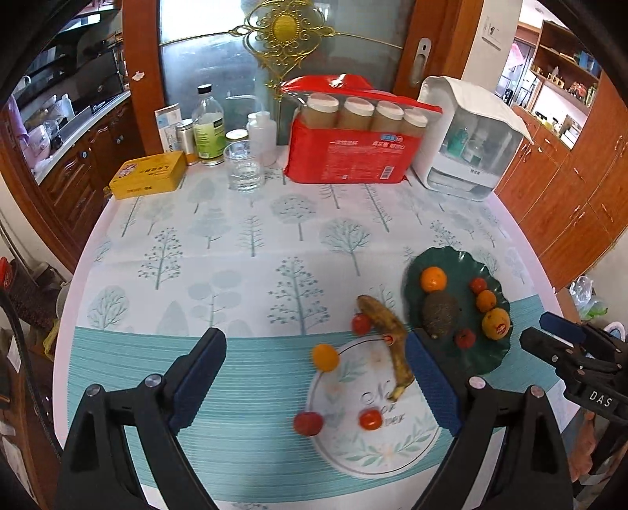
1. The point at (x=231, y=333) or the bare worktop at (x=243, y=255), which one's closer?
point at (x=231, y=333)
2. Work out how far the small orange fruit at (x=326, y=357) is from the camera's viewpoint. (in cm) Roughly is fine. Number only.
28
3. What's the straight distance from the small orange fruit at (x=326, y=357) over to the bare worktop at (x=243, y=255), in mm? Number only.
205
